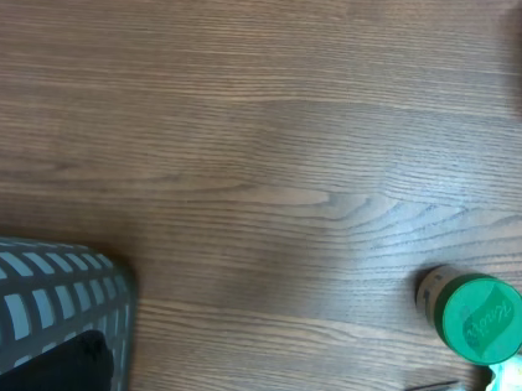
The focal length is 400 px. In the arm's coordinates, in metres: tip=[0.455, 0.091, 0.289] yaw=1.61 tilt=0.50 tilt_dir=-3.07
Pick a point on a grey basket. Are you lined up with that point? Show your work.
Grey basket: pixel (10, 293)
Spot straight below the gripper: (310, 261)
Error right in the picture: about -0.150 m
Error up in the picture: about -0.005 m
Picture right, in the arm's axes = (cos(yaw), sin(yaw)) = (cos(1.61), sin(1.61)) = (-0.039, 0.999)
Picture up, in the arm's axes = (-sin(yaw), cos(yaw)) = (-0.999, -0.039)
Move = error right * picture right + error up * picture up = -0.150 * (-0.039, 0.999) + (-0.005) * (-0.999, -0.039) = (0.011, -0.150) m
Goal = tip + move = (0.455, 0.091) + (0.011, -0.150) = (0.466, -0.059) m
Length of the move = sqrt(0.011^2 + (-0.150)^2) = 0.150 m
Lined up (within 0.02 m)? 0.150 >= 0.02, so no
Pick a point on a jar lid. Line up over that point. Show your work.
Jar lid: pixel (484, 317)
Spot straight below the gripper: (310, 261)
Error right in the picture: about 0.129 m
Error up in the picture: about -0.034 m
Picture right, in the arm's axes = (cos(yaw), sin(yaw)) = (cos(1.61), sin(1.61)) = (-0.039, 0.999)
Picture up, in the arm's axes = (-sin(yaw), cos(yaw)) = (-0.999, -0.039)
Move = error right * picture right + error up * picture up = 0.129 * (-0.039, 0.999) + (-0.034) * (-0.999, -0.039) = (0.029, 0.130) m
Goal = tip + move = (0.455, 0.091) + (0.029, 0.130) = (0.484, 0.221) m
Length of the move = sqrt(0.029^2 + 0.130^2) = 0.133 m
Lined up before moving (within 0.02 m)? 0.133 >= 0.02, so no
